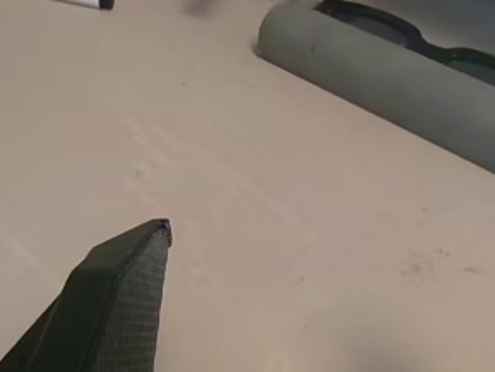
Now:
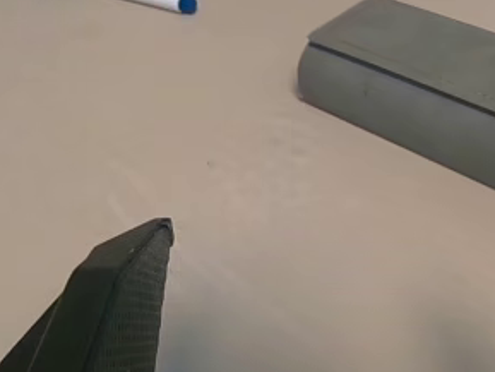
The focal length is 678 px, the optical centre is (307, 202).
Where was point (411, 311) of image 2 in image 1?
[340, 189]
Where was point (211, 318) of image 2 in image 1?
[190, 176]
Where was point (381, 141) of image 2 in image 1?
[320, 90]
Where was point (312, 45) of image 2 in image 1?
[275, 11]
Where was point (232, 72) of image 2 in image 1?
[203, 31]
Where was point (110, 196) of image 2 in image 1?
[105, 96]
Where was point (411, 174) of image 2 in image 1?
[343, 112]
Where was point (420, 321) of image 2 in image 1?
[346, 195]
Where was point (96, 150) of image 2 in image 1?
[92, 65]
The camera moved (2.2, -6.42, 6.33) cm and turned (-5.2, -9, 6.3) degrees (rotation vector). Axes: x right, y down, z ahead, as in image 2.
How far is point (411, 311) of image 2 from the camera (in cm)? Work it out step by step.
Same point in image 1: (340, 189)
Lens distortion: small
Without the rotation = (340, 189) rotated by (5.2, 9, -6.3) degrees = (444, 117)
Parallax in y = 117 - 311 = -194 px
Pixels from centre = 117 - 202 = -85 px
Depth = (focal length · move down - pixels from centre · move ahead) / parallax = (678 · (-6.42) - (-85) · 6.33) / (-194) = (-4352.76 - (-538.05)) / (-194) = -3814.71 / (-194) = 19.7 cm
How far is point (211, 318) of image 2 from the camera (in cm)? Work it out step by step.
Same point in image 1: (190, 176)
Lens distortion: small
Without the rotation = (190, 176) rotated by (5.2, 9, -6.3) degrees = (292, 122)
Parallax in y = 122 - 318 = -196 px
Pixels from centre = 122 - 202 = -80 px
Depth = (focal length · move down - pixels from centre · move ahead) / parallax = (678 · (-6.42) - (-80) · 6.33) / (-196) = (-4352.76 - (-506.4)) / (-196) = -3846.36 / (-196) = 19.6 cm
